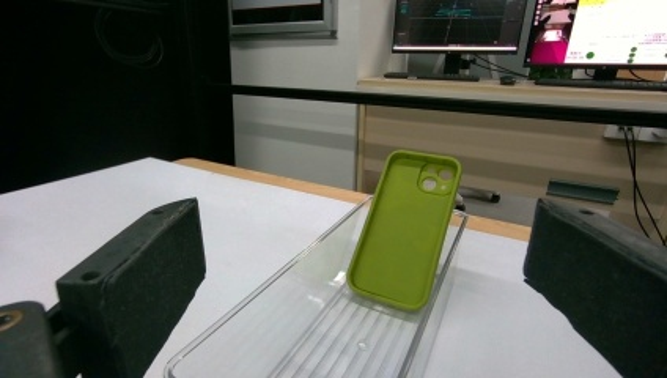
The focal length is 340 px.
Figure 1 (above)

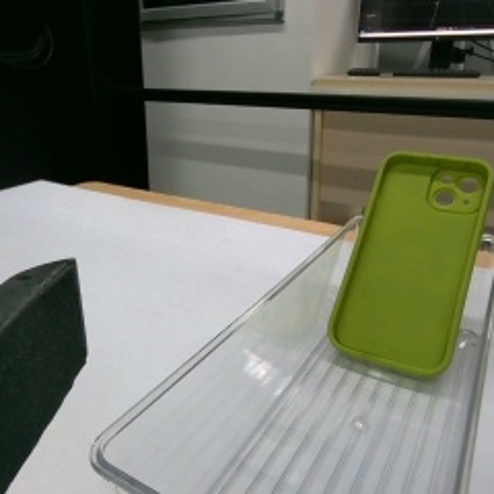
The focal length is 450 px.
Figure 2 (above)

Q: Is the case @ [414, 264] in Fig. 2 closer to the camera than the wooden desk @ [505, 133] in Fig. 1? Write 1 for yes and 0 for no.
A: 1
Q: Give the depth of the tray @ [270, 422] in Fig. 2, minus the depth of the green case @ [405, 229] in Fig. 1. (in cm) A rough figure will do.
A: -9cm
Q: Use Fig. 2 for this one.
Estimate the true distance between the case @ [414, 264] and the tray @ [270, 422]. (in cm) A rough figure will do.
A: ~14cm
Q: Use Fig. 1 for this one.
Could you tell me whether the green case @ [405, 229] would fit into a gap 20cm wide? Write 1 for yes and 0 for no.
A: 1
